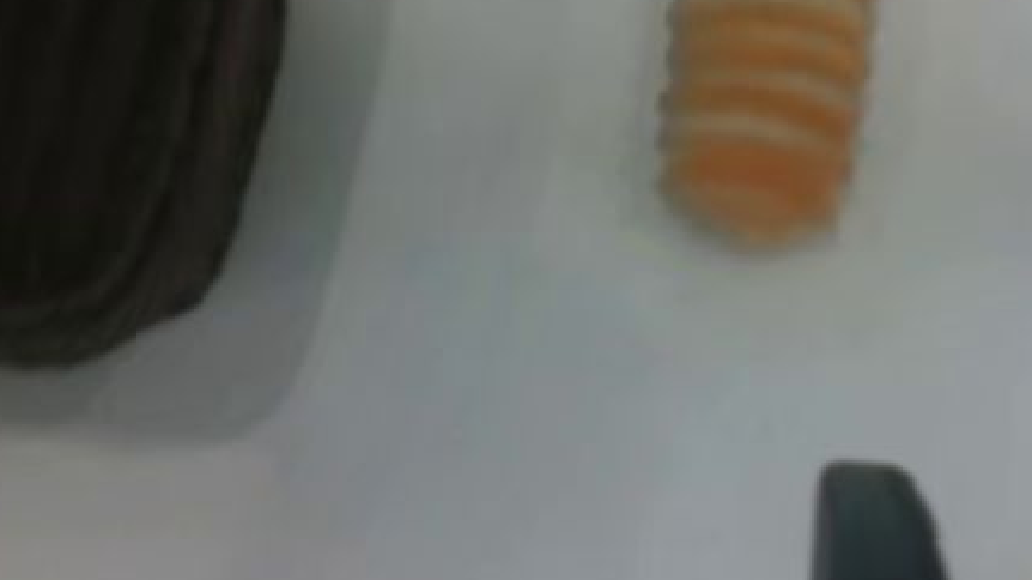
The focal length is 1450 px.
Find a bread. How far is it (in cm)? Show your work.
Location: (767, 15)
Edge pixels: (671, 18), (872, 36)
Apparent span = √((872 - 671)² + (36 - 18)²) = 202 px
True span ≈ 6.0 cm
Depth = focal length × true span / apparent span = 1450 × 6.0 / 202 = 43.1 cm
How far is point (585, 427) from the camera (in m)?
0.435
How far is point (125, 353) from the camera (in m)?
0.464
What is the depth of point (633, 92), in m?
0.474
